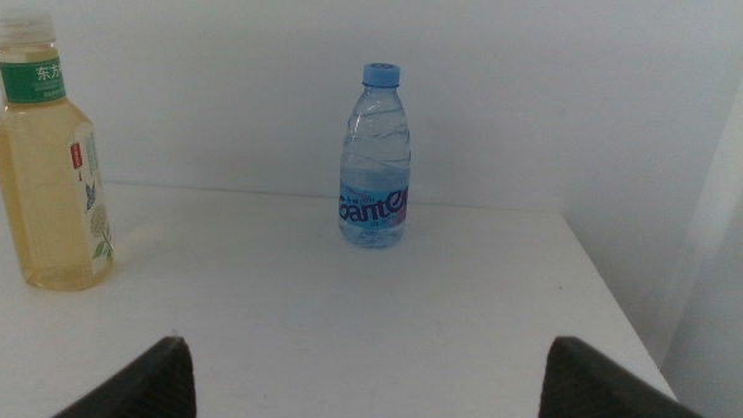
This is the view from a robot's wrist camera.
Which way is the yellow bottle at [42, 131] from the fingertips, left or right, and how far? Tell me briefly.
Estimate: 211 mm to the left.

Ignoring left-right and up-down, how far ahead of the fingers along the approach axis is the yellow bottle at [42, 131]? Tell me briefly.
About 290 mm along the axis.

